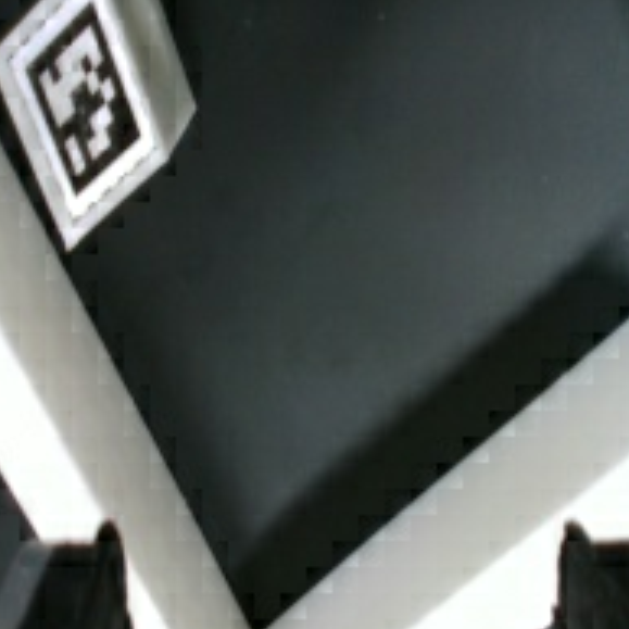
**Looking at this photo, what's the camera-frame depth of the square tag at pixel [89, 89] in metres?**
Roughly 0.120 metres.

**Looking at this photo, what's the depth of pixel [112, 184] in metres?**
Roughly 0.125 metres.

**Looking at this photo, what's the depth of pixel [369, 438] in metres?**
Roughly 0.175 metres.

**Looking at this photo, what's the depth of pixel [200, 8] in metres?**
Roughly 0.143 metres.

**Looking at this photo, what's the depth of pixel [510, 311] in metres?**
Roughly 0.162 metres.

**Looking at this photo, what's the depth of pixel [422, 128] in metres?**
Roughly 0.149 metres.

